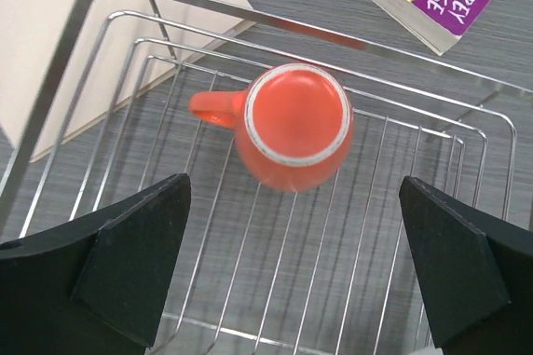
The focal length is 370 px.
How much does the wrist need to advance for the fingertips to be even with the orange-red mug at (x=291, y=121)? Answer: 5.2 centimeters.
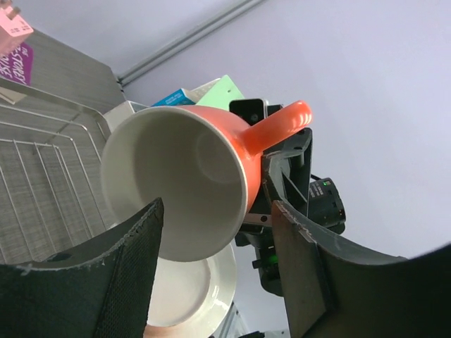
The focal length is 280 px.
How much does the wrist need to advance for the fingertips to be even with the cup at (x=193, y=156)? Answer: 4.8 centimeters.
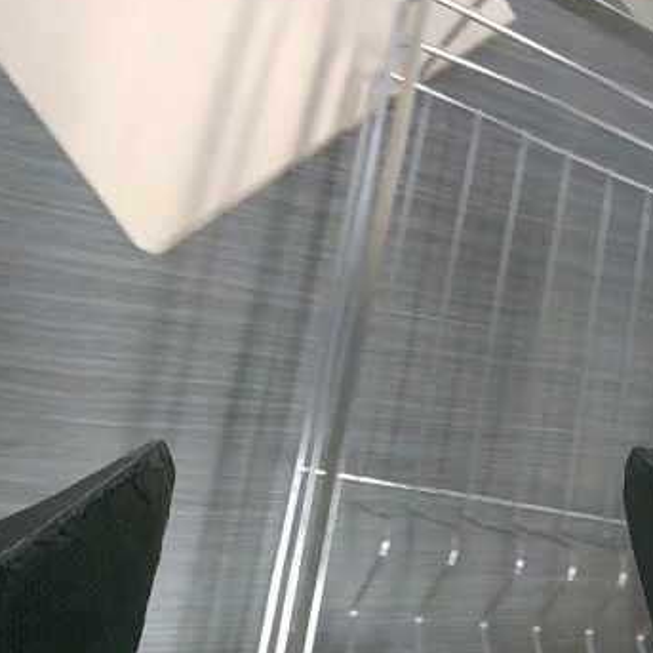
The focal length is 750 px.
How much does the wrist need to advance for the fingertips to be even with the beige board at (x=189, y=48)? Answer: 24.6 centimeters.
